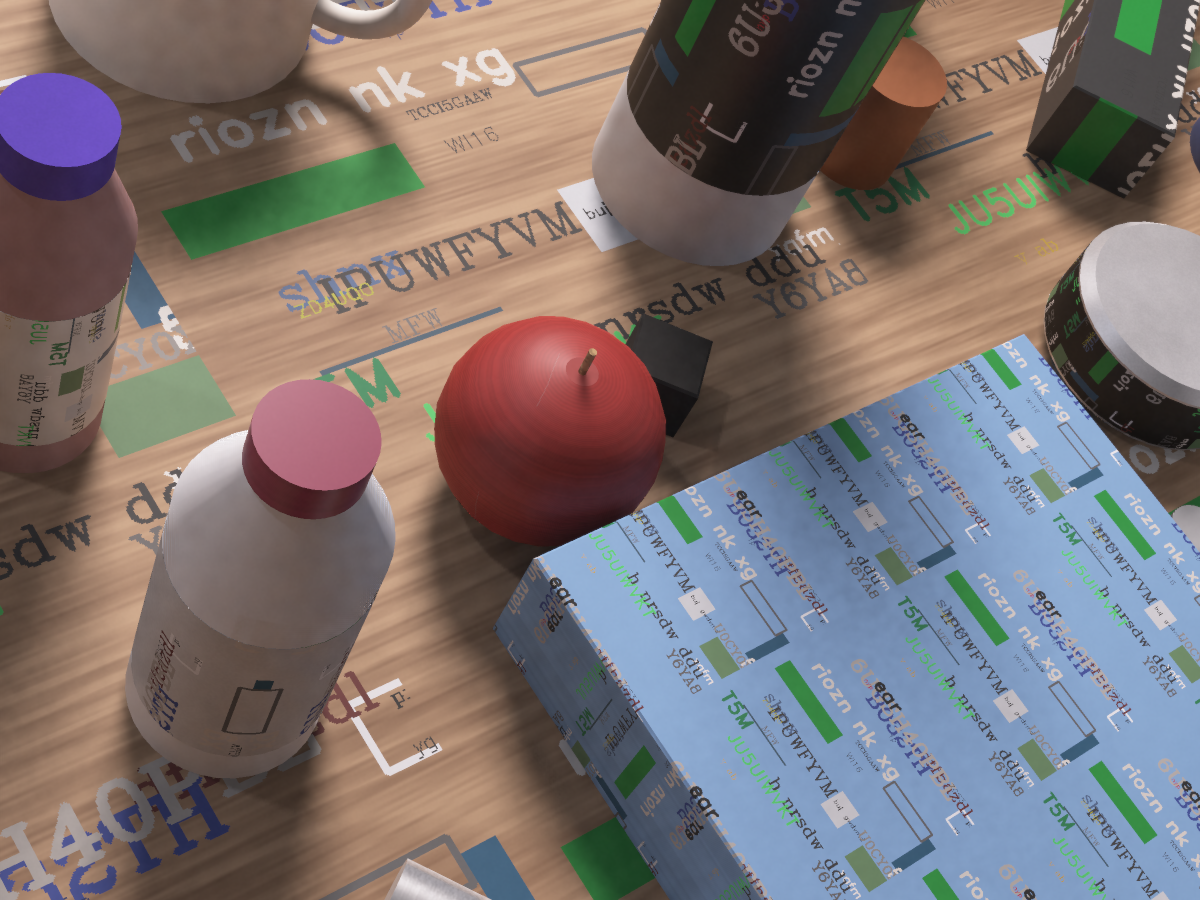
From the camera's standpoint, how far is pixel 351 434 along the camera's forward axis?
445 mm

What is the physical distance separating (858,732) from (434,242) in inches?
8.90

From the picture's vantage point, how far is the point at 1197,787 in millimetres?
579

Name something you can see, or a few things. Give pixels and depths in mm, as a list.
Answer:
- cylinder (888, 118): 706 mm

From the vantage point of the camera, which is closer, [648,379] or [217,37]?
[648,379]

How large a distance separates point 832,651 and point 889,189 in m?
0.244

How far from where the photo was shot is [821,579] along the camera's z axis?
57.7 centimetres

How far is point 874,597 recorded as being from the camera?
1.902ft

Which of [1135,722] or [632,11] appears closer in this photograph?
[1135,722]

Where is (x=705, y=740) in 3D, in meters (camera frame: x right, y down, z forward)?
(0.029, 0.080, 0.535)

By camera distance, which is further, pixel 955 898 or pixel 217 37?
pixel 217 37

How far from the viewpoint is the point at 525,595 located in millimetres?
561

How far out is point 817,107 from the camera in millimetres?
628

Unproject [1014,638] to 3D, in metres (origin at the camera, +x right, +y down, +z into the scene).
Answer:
(0.126, 0.057, 0.588)

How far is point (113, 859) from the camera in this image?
0.512 metres

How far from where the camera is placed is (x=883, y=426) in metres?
0.617

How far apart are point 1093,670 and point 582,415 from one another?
0.176m

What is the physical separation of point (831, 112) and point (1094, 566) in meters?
0.169
